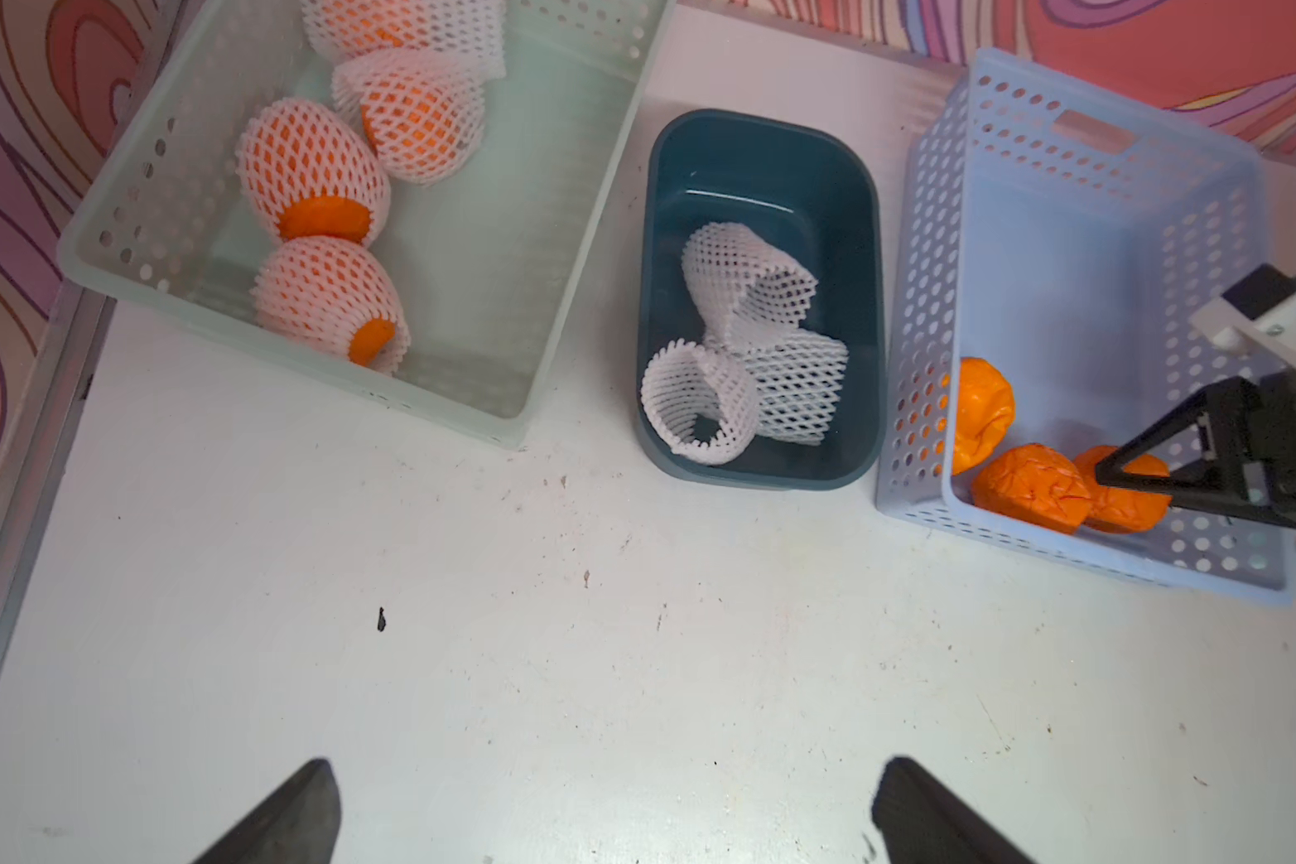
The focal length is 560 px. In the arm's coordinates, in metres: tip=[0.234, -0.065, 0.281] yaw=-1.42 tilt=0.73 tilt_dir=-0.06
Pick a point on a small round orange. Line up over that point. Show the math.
Small round orange: at (987, 408)
Going straight down, the gripper lands at: (528, 671)
Error right in the picture ≈ 0.305 m
Error up in the picture ≈ 0.161 m
Picture right, in the arm's axes = (cos(yaw), sin(yaw)) = (cos(-1.42), sin(-1.42)) = (0.150, -0.989)
Picture up, in the arm's axes = (-sin(yaw), cos(yaw)) = (0.989, 0.150)
Move = error right × picture right + error up × picture up = 0.305 × (0.150, -0.989) + 0.161 × (0.989, 0.150) = (0.205, -0.277) m
Goal = tip + move = (0.234, -0.065) + (0.205, -0.277) = (0.439, -0.342) m
Distance to move = √(0.205² + (-0.277)²) = 0.345 m
Lined up before the move (within 0.02 m)? 0.345 ≥ 0.02, so no
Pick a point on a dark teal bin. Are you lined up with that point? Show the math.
Dark teal bin: at (761, 173)
Going straight down, the gripper lands at: (528, 671)
Error right in the picture ≈ 0.163 m
Error up in the picture ≈ 0.337 m
Picture right, in the arm's axes = (cos(yaw), sin(yaw)) = (cos(-1.42), sin(-1.42)) = (0.150, -0.989)
Picture up, in the arm's axes = (-sin(yaw), cos(yaw)) = (0.989, 0.150)
Move = error right × picture right + error up × picture up = 0.163 × (0.150, -0.989) + 0.337 × (0.989, 0.150) = (0.358, -0.111) m
Goal = tip + move = (0.234, -0.065) + (0.358, -0.111) = (0.592, -0.176) m
Distance to move = √(0.358² + (-0.111)²) = 0.375 m
Lined up (within 0.02 m)? 0.375 ≥ 0.02, so no
